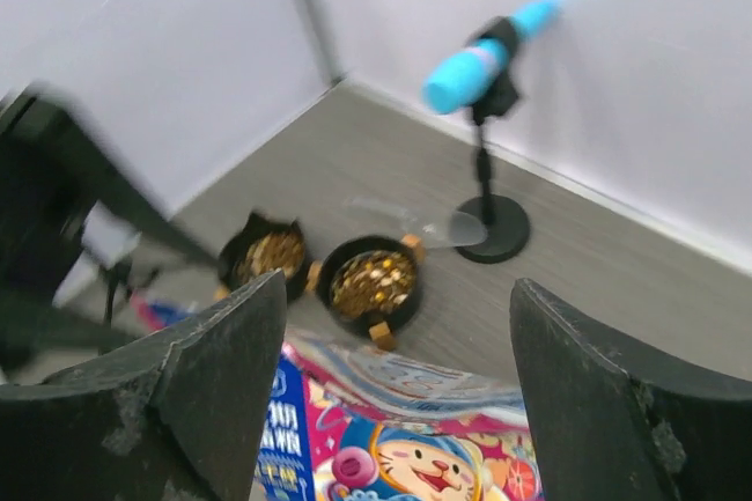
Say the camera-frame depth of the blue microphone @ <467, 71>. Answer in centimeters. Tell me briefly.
Somewhere near 45.1 centimeters.
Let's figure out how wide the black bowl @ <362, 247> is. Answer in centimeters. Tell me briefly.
My estimate is 13.1 centimeters.
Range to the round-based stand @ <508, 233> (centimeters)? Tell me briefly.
Estimated at 66.4 centimeters.
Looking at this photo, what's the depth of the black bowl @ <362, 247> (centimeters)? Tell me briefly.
66.7 centimeters, roughly.
